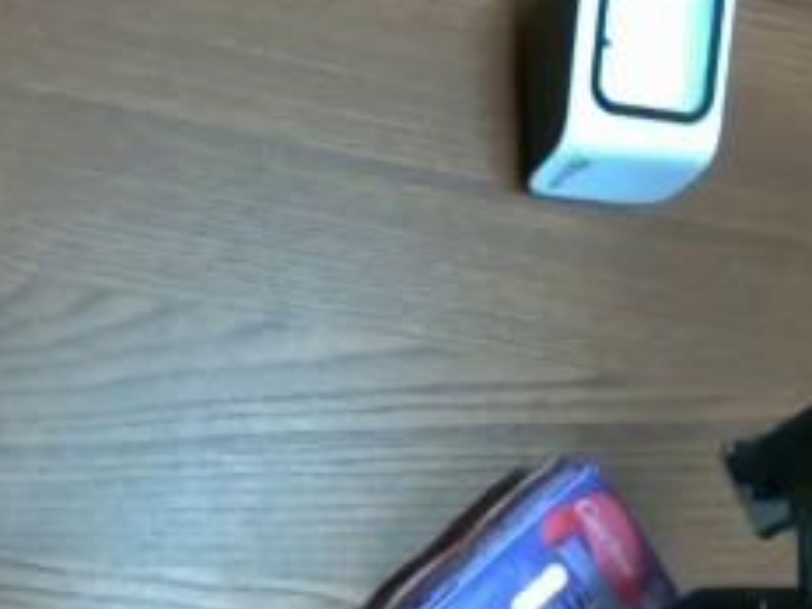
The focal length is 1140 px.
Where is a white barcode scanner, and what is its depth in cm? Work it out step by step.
Pixel: (628, 33)
Opposite edges: (522, 54), (727, 73)
Apparent size = sqrt((727 - 522)^2 + (73 - 54)^2) = 206 px
Actual size: about 10.5 cm
Distance = focal length * actual size / apparent size = 1140 * 10.5 / 206 = 58.1 cm
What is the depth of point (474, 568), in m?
0.49
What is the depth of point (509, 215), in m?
0.60
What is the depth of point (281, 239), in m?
0.55
